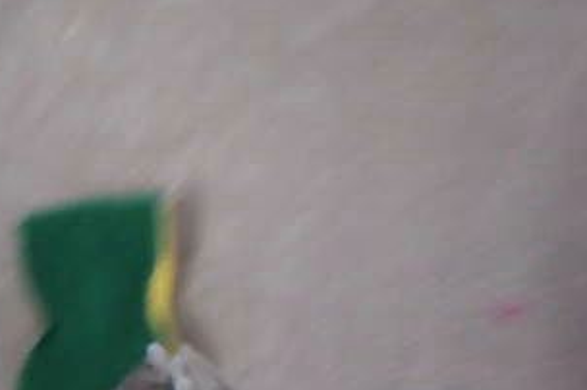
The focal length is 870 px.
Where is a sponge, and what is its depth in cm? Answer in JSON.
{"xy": [99, 253], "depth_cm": 37.9}
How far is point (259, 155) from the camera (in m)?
0.416
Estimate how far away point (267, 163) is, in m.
0.412
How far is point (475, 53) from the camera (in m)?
0.409
